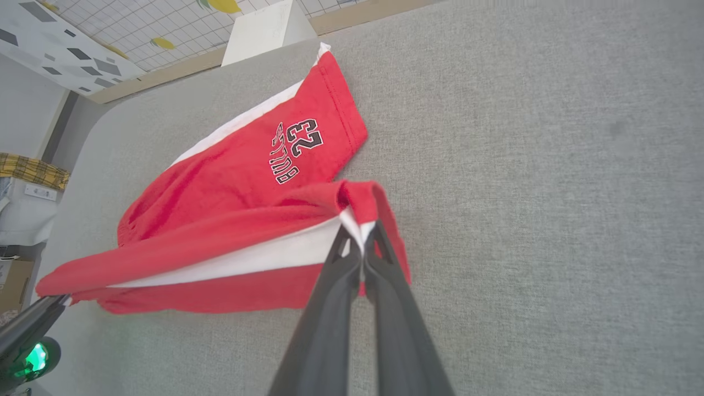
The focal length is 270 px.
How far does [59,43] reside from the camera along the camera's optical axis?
96.8 centimetres

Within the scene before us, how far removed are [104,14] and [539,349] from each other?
1.335m

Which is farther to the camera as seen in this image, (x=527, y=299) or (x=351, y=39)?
(x=351, y=39)

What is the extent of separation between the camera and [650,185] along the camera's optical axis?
6.27 inches

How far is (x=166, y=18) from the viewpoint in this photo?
2.785ft

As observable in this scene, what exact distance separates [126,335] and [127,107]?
0.405m

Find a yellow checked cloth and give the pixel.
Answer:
[30, 170]

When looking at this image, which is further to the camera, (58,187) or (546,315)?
(58,187)

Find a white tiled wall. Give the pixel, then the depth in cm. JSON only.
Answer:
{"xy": [138, 22], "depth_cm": 86.7}

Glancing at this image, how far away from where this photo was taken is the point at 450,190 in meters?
0.202

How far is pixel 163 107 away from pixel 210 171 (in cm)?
23.0

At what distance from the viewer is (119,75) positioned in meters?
1.142

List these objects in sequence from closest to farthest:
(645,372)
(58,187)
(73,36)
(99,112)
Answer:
(645,372), (73,36), (58,187), (99,112)

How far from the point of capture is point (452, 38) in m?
0.252

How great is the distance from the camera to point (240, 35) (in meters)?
0.797

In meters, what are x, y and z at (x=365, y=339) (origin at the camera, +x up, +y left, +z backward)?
(-0.102, -0.009, -0.195)

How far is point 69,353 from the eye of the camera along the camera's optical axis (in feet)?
1.121

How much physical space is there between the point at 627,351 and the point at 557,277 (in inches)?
1.96

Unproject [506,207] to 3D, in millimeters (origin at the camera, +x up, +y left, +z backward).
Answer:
(-7, -104, -185)
